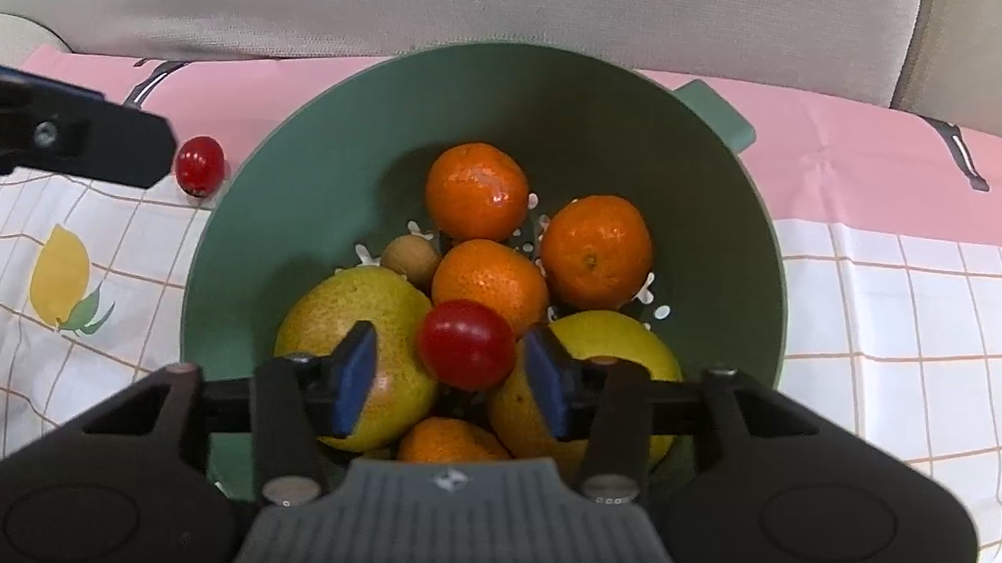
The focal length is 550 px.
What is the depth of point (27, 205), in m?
0.291
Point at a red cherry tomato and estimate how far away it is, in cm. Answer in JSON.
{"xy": [465, 343], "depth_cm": 16.8}
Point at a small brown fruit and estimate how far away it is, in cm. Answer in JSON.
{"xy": [412, 258], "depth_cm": 23.1}
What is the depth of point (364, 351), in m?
0.114
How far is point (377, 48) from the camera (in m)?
0.360
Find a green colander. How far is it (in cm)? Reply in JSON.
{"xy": [700, 153], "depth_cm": 17.9}
